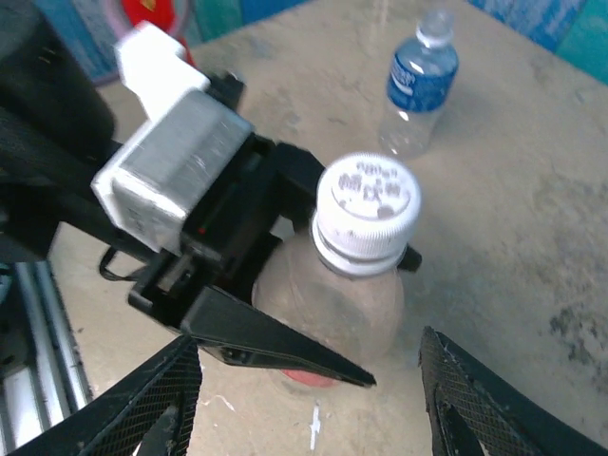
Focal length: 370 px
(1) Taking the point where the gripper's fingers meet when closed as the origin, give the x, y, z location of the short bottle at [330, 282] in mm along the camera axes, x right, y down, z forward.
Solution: (9, -11, 49)
